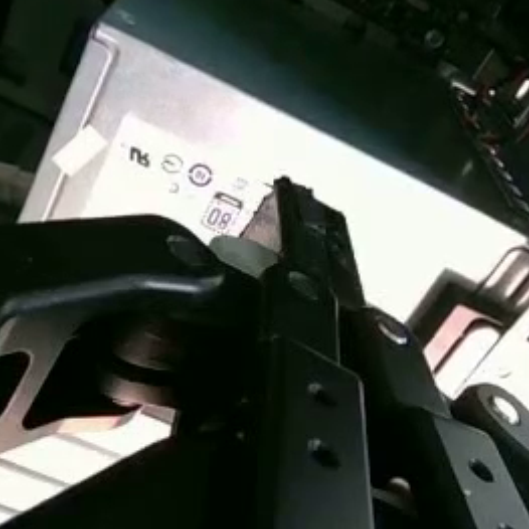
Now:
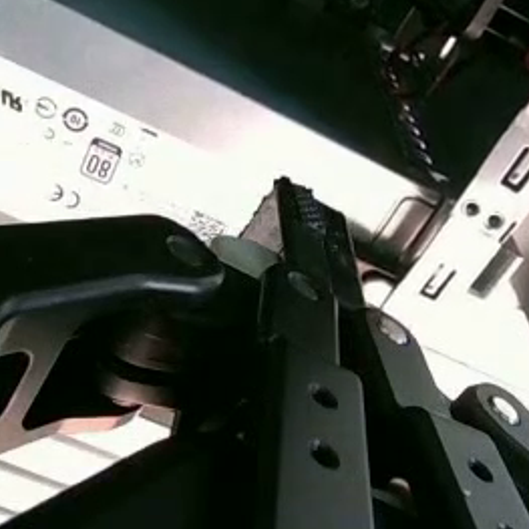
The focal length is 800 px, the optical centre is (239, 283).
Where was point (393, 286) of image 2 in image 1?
[500, 333]
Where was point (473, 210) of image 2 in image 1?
out of view
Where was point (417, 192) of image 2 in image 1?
[523, 242]
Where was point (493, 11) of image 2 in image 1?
out of view
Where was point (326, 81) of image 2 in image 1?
[422, 128]
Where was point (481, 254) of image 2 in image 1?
out of view
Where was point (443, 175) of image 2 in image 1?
out of view
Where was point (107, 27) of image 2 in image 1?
[238, 89]
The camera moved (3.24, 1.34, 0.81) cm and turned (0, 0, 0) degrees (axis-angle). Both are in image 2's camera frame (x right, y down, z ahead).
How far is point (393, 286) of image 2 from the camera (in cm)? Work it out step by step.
Match in image 1: (500, 333)
Lens distortion: small
Without the rotation = (500, 333) rotated by (0, 0, 0) degrees = (500, 333)
Shift in x = 500 - 393 = 107 px
Pixels from centre = 500 - 239 = 261 px
Depth = (focal length · move right - pixels from centre · move ahead) / shift = (800 · 3.24 - 261 · 0.81) / 107 = (2592 - 211.41) / 107 = 2380.59 / 107 = 22.2 cm
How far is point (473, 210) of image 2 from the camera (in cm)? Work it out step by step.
Match in image 1: out of view, so can't triangulate
Depth ≈ 20.5 cm
